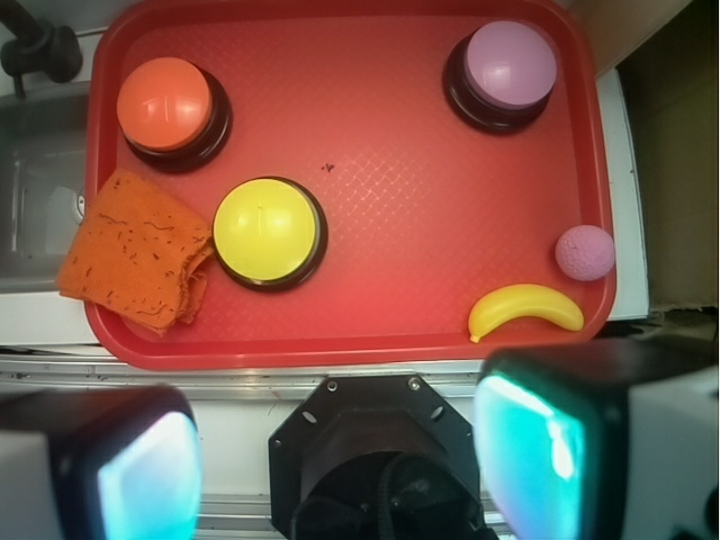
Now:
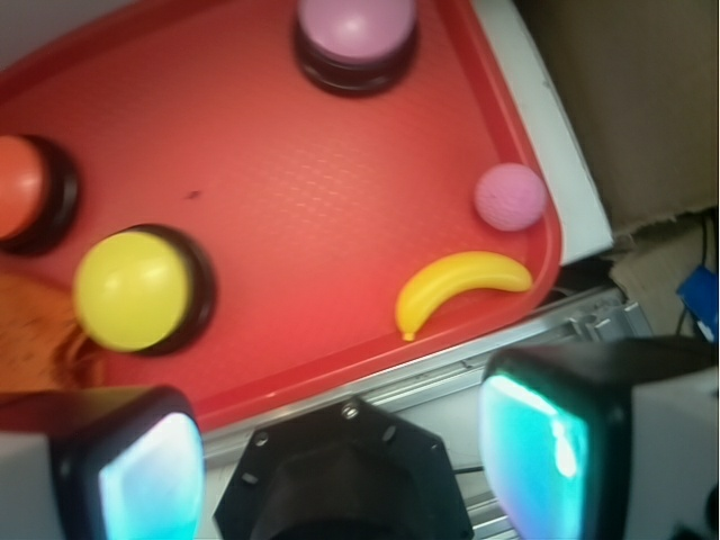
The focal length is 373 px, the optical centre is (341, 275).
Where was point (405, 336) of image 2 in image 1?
[472, 338]
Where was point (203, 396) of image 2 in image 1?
[287, 337]
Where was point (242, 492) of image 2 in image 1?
[299, 427]
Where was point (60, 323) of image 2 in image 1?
[190, 237]
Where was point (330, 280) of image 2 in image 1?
[421, 274]
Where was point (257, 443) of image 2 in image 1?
[327, 389]
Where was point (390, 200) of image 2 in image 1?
[488, 225]
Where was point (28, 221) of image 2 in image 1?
[183, 141]
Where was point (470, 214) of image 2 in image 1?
[547, 256]
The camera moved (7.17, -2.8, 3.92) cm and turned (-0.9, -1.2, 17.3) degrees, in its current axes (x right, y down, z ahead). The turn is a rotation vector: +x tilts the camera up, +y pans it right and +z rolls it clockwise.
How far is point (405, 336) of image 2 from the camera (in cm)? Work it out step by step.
In image 1: (472, 338)
Lens distortion: small
With the camera's turn undone = (472, 338) rotated by (0.9, 1.2, -17.3) degrees = (493, 289)
Parallax in x = 493 - 405 = 88 px
Pixels from centre = 493 - 341 = 152 px
Depth = (focal length · move right - pixels from centre · move ahead) / parallax = (373 · 7.17 - 152 · 3.92) / 88 = (2674.41 - 595.84) / 88 = 2078.57 / 88 = 23.6 cm
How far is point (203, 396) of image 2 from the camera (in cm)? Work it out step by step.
In image 1: (287, 337)
Lens distortion: small
With the camera's turn undone = (287, 337) rotated by (0.9, 1.2, -17.3) degrees = (315, 343)
Parallax in x = 315 - 203 = 112 px
Pixels from centre = 315 - 341 = -26 px
Depth = (focal length · move right - pixels from centre · move ahead) / parallax = (373 · 7.17 - (-26) · 3.92) / 112 = (2674.41 - (-101.92)) / 112 = 2776.33 / 112 = 24.8 cm
